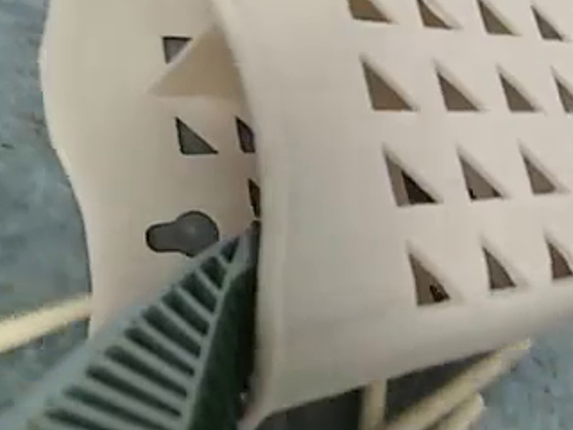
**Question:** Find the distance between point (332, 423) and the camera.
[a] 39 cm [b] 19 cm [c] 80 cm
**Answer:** [b] 19 cm

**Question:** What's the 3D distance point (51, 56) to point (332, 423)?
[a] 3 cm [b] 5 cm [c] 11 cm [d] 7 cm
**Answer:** [c] 11 cm

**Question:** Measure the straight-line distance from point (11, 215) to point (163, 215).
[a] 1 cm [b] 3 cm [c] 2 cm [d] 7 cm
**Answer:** [b] 3 cm

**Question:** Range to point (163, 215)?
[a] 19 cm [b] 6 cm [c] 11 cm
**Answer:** [a] 19 cm

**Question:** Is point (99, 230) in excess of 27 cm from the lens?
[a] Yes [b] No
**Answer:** [b] No

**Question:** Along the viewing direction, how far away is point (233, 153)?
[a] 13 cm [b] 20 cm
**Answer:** [b] 20 cm

